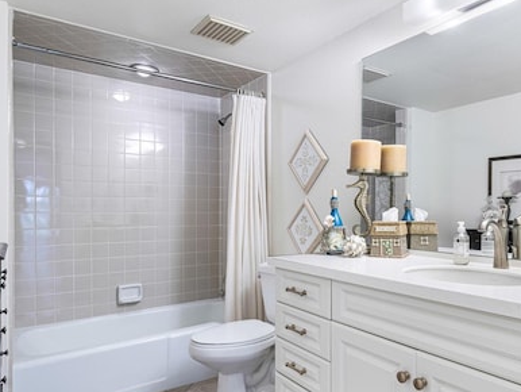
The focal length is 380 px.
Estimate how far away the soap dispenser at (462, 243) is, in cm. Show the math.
Endpoints: (461, 221), (461, 265)
Physical size ≈ 17.4 cm
Size in the image = 265 - 221 = 44 px
Depth = focal length * physical size / size in the image = 380 * 17.4 / 44 = 150.3 cm
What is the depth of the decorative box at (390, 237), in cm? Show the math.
Endpoints: (368, 242), (407, 242)
Physical size ≈ 17.9 cm
Size in the image = 407 - 368 = 39 px
Depth = focal length * physical size / size in the image = 380 * 17.9 / 39 = 174.4 cm
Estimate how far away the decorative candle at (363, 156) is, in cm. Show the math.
Endpoints: (365, 139), (365, 173)
Physical size ≈ 16.8 cm
Size in the image = 173 - 139 = 34 px
Depth = focal length * physical size / size in the image = 380 * 16.8 / 34 = 187.8 cm
